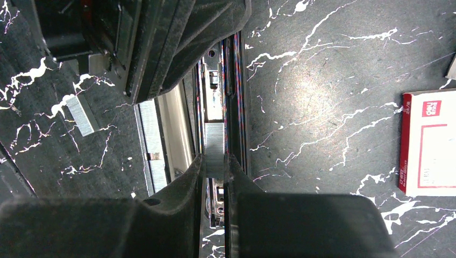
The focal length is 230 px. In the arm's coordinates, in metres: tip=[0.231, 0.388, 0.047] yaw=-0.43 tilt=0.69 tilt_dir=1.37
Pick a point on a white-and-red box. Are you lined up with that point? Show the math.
White-and-red box: pixel (428, 141)
Where the gripper would land if lowered vertically: (225, 146)
Offset right in the image ≈ 0.132 m
Offset up in the image ≈ 0.011 m
Image right, in the arm's axes = (cos(yaw), sin(yaw)) = (cos(-0.43), sin(-0.43)) = (0.909, -0.417)
Image up, in the arm's axes = (-sin(yaw), cos(yaw)) = (0.417, 0.909)
Move = offset right × image right + offset up × image up = 0.132 × (0.909, -0.417) + 0.011 × (0.417, 0.909) = (0.125, -0.045) m
Target = tip + move = (0.231, 0.388) + (0.125, -0.045) = (0.356, 0.343) m
Length of the move = √(0.125² + (-0.045)²) = 0.133 m
Lined up (within 0.02 m)? 0.133 ≥ 0.02, so no
